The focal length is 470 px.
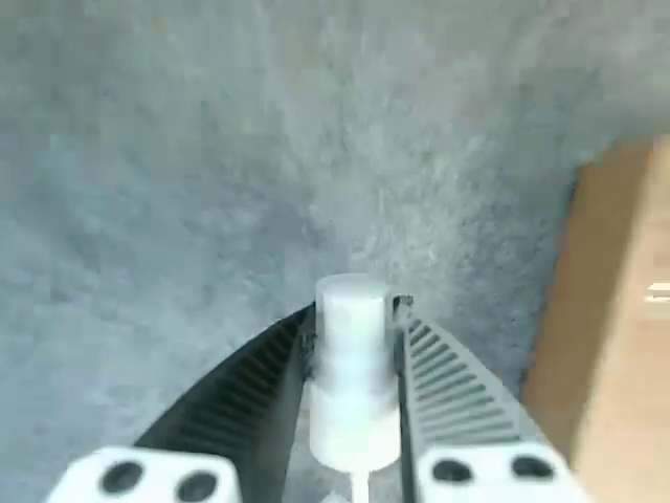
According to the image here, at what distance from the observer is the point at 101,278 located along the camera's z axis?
0.526 feet

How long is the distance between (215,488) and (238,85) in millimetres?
125

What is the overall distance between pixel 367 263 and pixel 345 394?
0.167 feet

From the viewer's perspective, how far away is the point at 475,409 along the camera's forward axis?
90mm

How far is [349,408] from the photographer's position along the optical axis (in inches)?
4.87

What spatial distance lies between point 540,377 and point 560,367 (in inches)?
0.47

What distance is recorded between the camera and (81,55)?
0.16m

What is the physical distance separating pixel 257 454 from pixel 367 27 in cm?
13.3

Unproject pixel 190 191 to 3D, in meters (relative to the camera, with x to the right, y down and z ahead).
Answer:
(-0.048, -0.020, 0.159)

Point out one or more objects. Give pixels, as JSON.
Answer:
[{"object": "thin dip tube", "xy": [358, 488]}]

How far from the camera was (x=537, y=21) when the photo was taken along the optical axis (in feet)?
0.52

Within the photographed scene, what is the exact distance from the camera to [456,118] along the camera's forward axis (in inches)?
6.25

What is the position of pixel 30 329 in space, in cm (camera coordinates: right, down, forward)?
(-10.3, 2.7, 16.1)

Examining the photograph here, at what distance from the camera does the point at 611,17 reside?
0.16 m

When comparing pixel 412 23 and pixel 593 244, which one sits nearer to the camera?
pixel 593 244

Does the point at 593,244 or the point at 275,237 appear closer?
the point at 593,244

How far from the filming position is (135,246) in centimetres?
16.0
